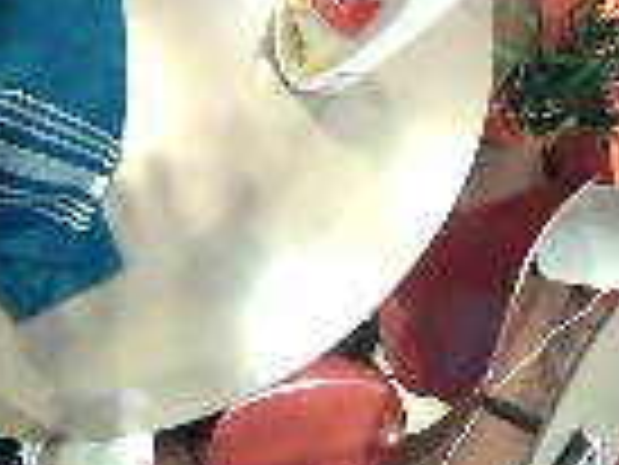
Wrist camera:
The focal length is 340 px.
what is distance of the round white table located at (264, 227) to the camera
27.3 centimeters
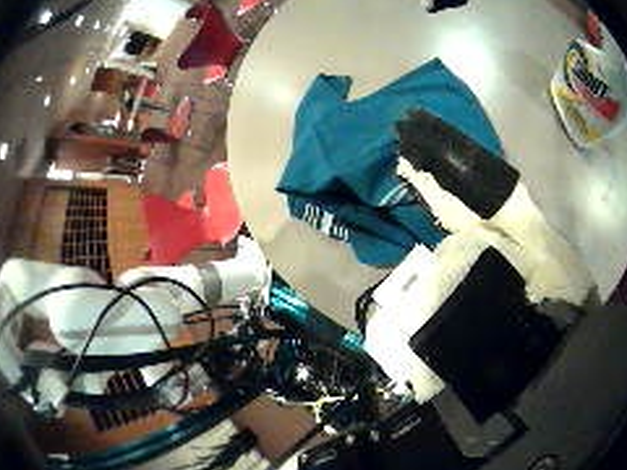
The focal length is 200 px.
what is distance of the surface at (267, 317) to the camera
49.7 centimeters
